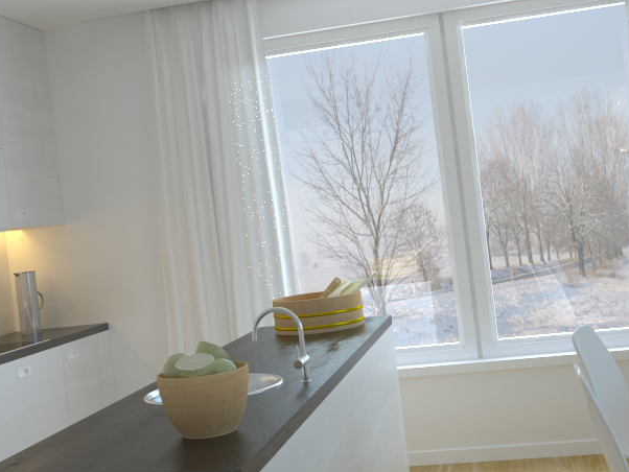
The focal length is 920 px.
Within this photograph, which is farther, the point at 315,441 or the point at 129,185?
the point at 129,185

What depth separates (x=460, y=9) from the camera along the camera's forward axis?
5038 millimetres

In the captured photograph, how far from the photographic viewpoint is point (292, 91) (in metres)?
5.27

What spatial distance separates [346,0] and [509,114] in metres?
1.10

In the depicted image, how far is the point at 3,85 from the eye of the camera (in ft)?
16.3

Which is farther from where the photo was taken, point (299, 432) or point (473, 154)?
point (473, 154)

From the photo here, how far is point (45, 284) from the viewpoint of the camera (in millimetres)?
5516

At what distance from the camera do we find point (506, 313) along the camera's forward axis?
508cm

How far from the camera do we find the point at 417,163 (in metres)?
5.15

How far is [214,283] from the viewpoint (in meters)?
5.23

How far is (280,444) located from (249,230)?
318 centimetres

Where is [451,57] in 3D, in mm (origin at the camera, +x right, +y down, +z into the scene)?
(756, -980, 5058)

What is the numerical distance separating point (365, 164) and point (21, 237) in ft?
6.90

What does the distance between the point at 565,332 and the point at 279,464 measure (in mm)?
3350

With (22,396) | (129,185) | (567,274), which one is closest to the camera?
(22,396)

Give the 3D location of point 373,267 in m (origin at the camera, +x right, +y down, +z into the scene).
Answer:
(0.33, 0.18, 5.22)

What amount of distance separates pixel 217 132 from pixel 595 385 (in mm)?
2691

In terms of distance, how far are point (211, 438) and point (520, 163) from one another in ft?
11.2

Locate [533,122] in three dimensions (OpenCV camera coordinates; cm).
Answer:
(119, -62, 501)

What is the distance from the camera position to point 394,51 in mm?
5151

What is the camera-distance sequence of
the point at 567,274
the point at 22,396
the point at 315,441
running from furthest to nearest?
the point at 567,274 > the point at 22,396 > the point at 315,441

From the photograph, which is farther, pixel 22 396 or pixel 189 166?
pixel 189 166

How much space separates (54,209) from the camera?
5377mm
